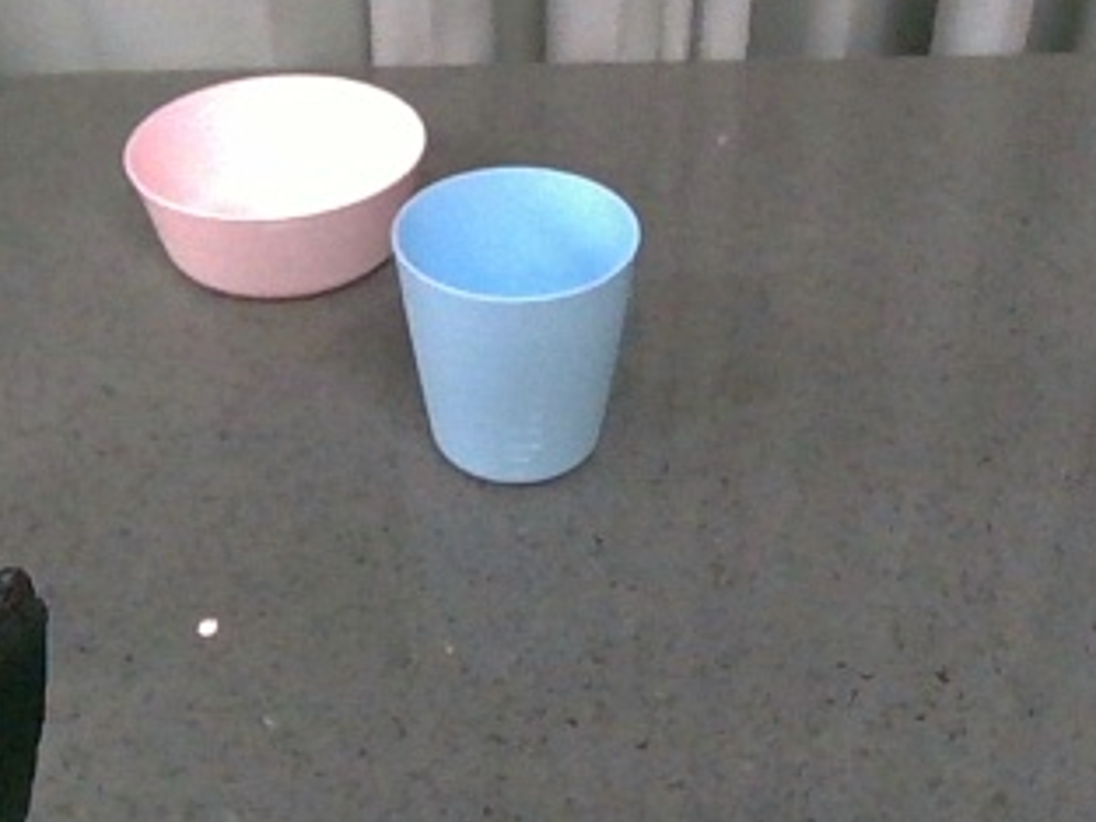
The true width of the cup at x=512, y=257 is 7 centimetres.
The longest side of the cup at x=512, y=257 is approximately 10 centimetres.
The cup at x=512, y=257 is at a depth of 47 centimetres.
